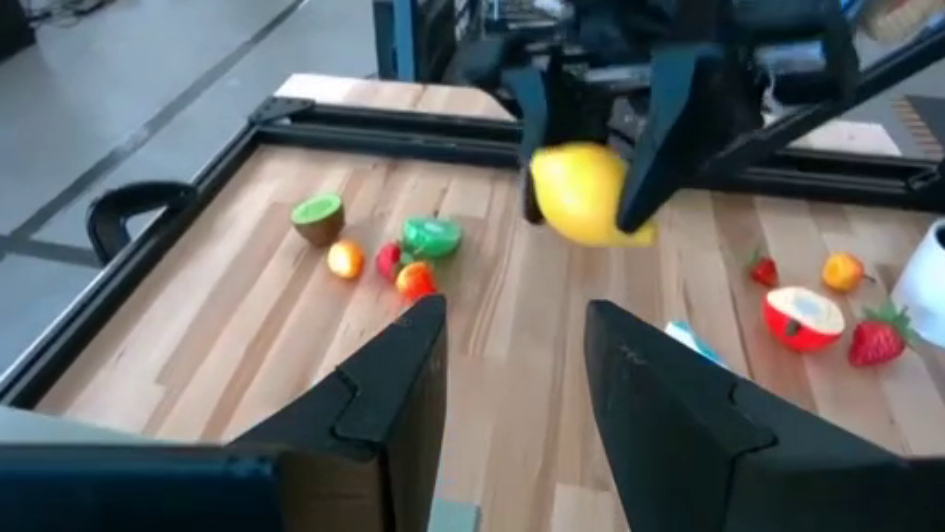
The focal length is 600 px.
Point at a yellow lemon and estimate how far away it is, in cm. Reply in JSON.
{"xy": [578, 169], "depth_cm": 25.0}
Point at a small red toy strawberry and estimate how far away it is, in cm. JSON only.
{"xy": [883, 335], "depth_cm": 43.3}
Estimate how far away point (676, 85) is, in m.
0.238
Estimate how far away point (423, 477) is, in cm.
8.1
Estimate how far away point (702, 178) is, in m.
0.613
